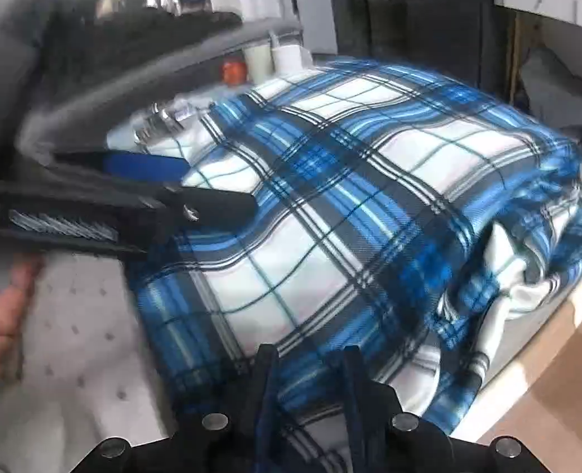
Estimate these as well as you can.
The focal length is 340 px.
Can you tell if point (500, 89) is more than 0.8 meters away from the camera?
Yes
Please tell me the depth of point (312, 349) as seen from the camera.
0.117 meters
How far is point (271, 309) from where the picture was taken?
0.131 meters
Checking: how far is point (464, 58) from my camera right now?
1.346 meters
